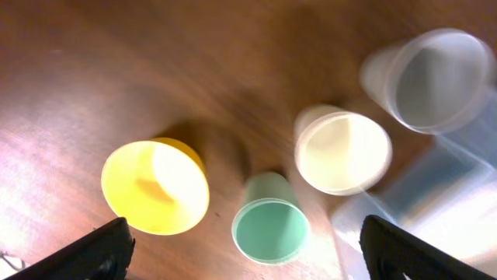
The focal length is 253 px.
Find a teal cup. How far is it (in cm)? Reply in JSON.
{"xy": [271, 229], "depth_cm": 30.3}
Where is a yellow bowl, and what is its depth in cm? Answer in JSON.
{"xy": [155, 187], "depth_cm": 33.5}
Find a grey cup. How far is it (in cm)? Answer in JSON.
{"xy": [430, 82], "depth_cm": 25.3}
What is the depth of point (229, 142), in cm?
31.2
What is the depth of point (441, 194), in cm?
27.9
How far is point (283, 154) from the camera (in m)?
0.316
